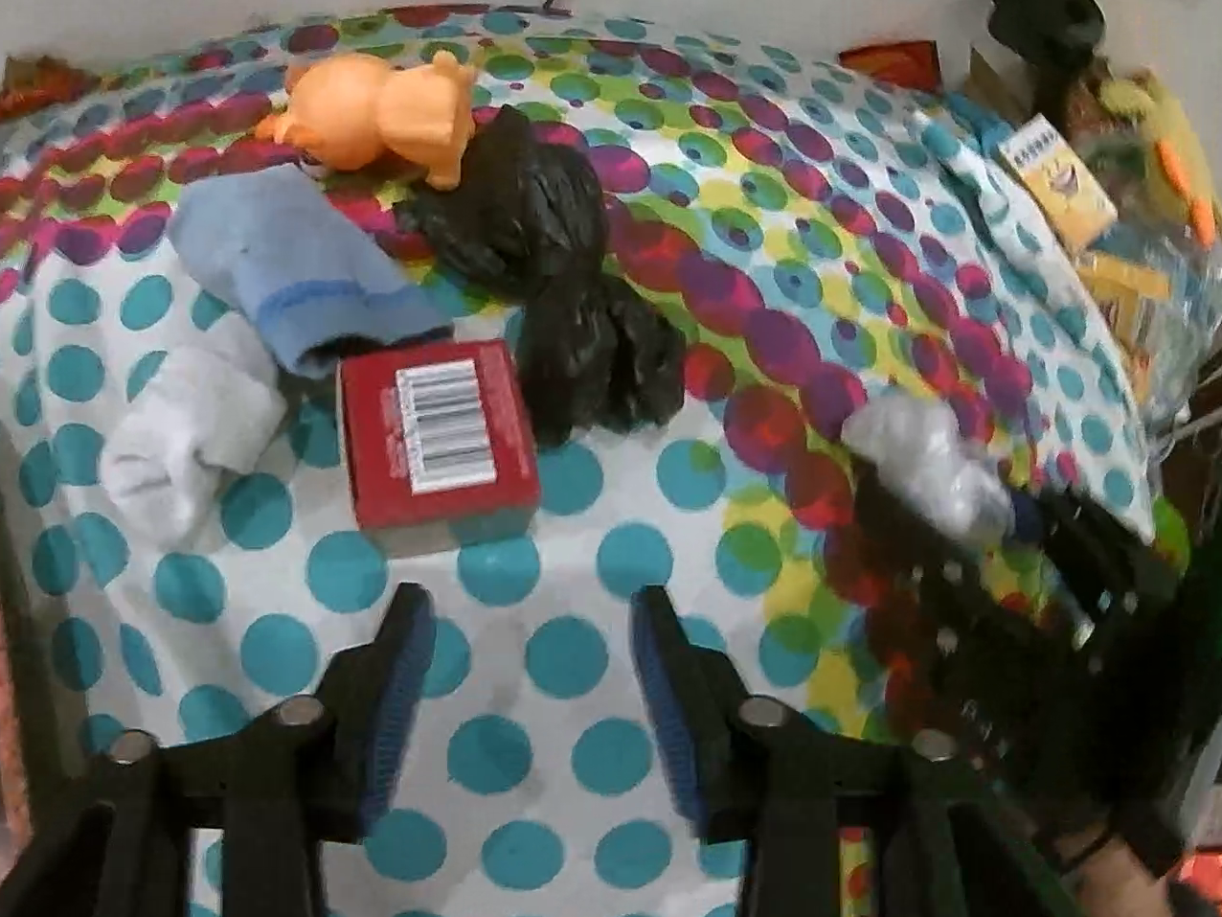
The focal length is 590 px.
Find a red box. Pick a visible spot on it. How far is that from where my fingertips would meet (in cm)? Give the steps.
Where the fingertips would meet: pixel (527, 593), depth ≈ 13.1 cm
Red box: pixel (440, 442), depth ≈ 13.6 cm
Ahead = object depth − fingertip depth = 13.6 − 13.1 = 0.5 cm
Right of the fingertips ≈ -2.0 cm
Down from the fingertips ≈ -3.4 cm
Total distance = √(ahead² + right² + down²) = √(0.5² + (-2.0)² + (-3.4)²) = 4.0 cm
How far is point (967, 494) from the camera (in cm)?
15.8
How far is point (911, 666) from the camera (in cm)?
17.2
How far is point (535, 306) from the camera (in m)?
0.168
